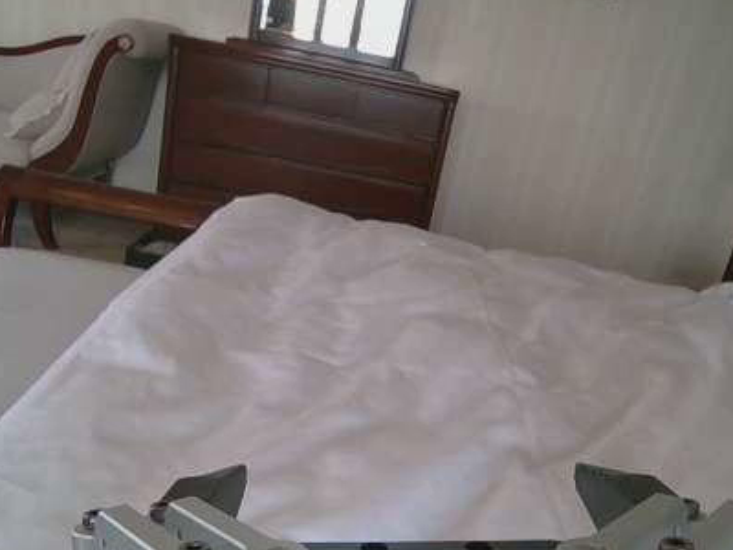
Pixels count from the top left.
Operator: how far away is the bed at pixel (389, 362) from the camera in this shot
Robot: Roughly 86.0cm
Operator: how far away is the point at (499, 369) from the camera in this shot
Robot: Roughly 89.0cm
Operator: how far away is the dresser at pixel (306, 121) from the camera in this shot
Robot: Roughly 296.4cm
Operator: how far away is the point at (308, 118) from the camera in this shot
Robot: Roughly 295.9cm
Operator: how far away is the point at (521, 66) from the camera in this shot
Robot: Roughly 336.9cm
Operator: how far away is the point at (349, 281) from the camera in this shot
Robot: Roughly 111.4cm
